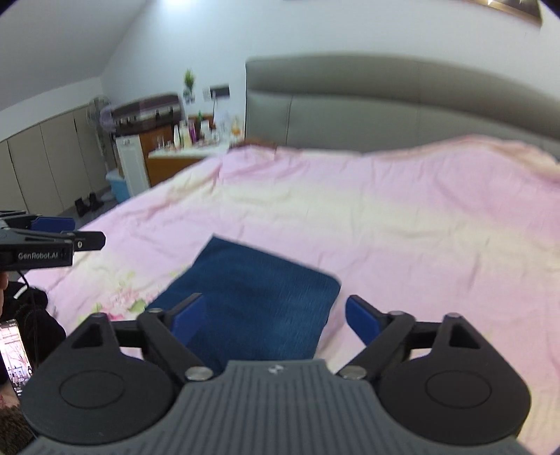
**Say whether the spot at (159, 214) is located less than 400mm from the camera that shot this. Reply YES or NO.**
NO

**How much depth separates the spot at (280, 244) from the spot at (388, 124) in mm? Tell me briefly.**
Approximately 422mm.

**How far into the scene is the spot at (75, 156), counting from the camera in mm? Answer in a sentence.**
It's roughly 2177mm from the lens.

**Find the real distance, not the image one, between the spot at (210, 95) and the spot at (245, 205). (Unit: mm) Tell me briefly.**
About 1351mm, straight-line.

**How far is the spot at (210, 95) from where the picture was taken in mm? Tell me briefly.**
Roughly 1623mm from the viewpoint.

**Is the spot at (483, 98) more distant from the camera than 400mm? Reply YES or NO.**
YES

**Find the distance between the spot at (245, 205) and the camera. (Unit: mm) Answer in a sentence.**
Its depth is about 718mm.

